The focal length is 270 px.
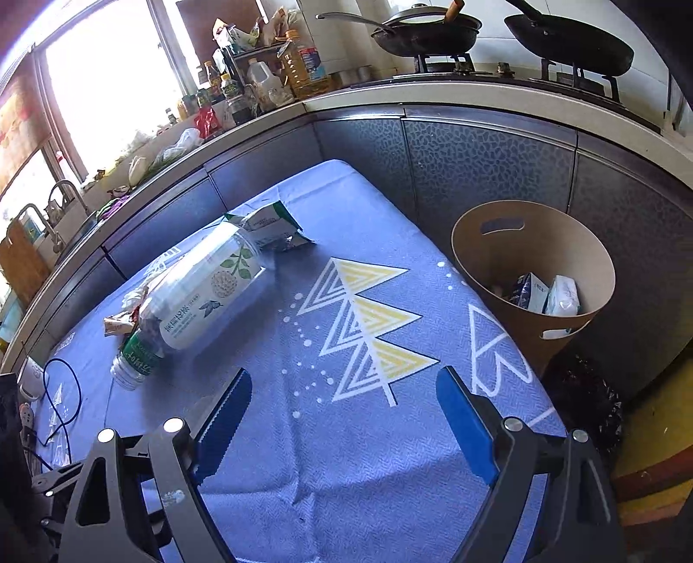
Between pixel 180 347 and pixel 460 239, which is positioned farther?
pixel 460 239

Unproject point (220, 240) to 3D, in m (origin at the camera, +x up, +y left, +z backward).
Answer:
(0.055, 0.114, -0.226)

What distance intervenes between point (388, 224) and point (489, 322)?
5.80 inches

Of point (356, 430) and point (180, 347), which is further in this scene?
point (180, 347)

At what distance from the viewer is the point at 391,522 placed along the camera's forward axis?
0.107 metres

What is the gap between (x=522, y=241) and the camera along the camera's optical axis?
0.325 m

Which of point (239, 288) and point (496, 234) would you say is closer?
point (239, 288)

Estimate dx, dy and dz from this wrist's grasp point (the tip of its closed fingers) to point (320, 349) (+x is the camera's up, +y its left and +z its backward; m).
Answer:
(-0.001, 0.017, -0.064)

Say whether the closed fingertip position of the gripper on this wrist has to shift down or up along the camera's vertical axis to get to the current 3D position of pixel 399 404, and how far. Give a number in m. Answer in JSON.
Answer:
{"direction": "down", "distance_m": 0.028}

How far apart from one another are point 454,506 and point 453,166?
0.556m

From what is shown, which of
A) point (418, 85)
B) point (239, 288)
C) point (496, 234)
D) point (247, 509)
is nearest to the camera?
point (247, 509)

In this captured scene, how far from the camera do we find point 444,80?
344mm

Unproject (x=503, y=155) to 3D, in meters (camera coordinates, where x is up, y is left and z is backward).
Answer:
(0.253, -0.286, -0.355)

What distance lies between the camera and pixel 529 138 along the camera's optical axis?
0.957ft

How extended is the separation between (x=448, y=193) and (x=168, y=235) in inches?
29.61

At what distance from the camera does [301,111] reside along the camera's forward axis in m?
0.685

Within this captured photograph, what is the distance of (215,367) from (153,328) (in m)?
0.068

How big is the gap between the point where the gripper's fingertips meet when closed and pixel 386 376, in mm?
47

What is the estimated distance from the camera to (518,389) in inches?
4.94

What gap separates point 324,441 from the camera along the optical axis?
0.489 ft

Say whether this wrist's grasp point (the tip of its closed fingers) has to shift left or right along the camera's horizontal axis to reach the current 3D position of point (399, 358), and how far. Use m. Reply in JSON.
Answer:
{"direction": "right", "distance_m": 0.037}

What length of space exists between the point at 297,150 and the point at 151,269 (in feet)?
1.935

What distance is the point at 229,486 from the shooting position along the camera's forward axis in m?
0.140

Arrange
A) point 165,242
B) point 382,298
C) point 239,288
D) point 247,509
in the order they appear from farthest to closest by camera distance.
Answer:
1. point 165,242
2. point 239,288
3. point 382,298
4. point 247,509

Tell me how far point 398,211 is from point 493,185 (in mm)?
297

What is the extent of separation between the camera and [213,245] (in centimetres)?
22.4

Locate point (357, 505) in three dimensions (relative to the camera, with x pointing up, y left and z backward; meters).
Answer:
(-0.118, -0.009, -0.118)
